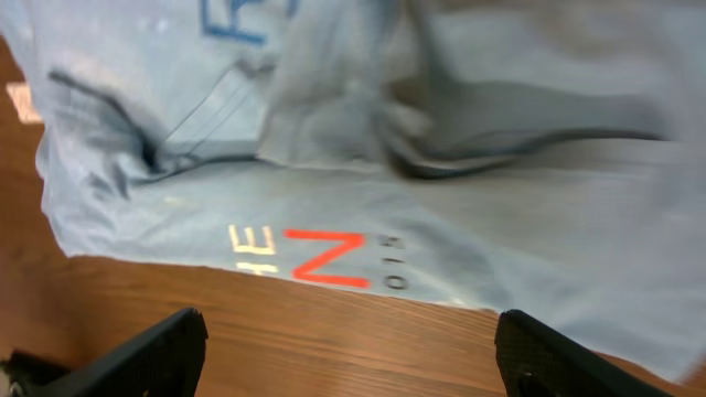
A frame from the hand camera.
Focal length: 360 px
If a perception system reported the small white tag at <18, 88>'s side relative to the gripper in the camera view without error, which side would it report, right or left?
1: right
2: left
2
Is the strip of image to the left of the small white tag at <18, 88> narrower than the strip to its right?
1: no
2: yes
2
